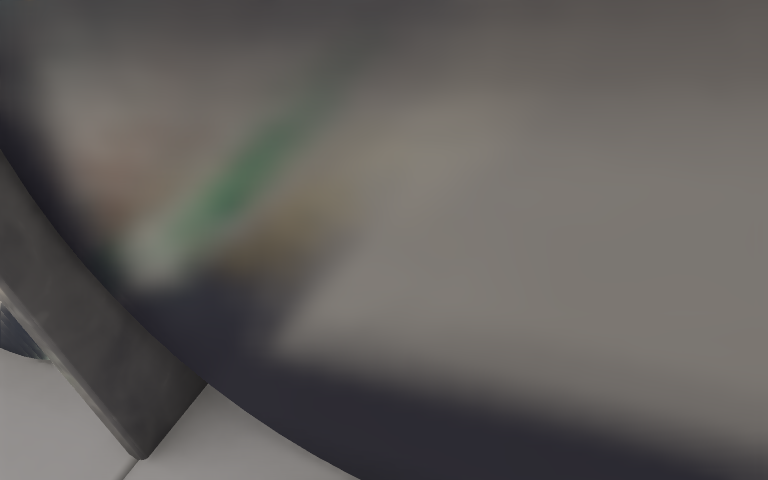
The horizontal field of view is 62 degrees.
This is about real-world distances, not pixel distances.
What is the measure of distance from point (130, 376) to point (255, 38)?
242mm

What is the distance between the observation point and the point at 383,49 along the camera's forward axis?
0.14 metres

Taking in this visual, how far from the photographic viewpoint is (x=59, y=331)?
300 mm

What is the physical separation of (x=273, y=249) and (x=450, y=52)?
0.10 meters

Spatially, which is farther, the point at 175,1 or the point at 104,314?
the point at 104,314

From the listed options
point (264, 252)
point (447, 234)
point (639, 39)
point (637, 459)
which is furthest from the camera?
point (264, 252)

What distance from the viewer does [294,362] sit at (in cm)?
26.2

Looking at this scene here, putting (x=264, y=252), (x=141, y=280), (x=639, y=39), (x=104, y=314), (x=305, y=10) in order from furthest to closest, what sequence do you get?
(x=104, y=314)
(x=141, y=280)
(x=264, y=252)
(x=305, y=10)
(x=639, y=39)

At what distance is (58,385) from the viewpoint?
0.42 meters

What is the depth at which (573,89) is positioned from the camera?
0.417 feet

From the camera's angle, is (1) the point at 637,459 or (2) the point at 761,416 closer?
(2) the point at 761,416

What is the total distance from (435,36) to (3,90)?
0.18m

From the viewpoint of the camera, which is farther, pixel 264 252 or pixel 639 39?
pixel 264 252

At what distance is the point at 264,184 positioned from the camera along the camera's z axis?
194 millimetres

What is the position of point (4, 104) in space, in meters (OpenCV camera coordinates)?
(-0.140, -0.050, 0.236)

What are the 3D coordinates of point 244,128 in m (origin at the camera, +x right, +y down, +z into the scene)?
(-0.040, -0.032, 0.182)

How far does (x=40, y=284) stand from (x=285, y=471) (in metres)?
0.15

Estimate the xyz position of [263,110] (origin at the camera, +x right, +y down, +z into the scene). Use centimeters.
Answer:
(-3.3, -3.5, 17.3)

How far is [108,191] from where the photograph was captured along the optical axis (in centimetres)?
24.2

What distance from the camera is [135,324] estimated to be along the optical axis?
1.108 feet

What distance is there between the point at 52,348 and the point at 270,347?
115 millimetres

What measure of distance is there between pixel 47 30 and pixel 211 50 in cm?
6.5

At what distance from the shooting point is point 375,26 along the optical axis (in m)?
0.14
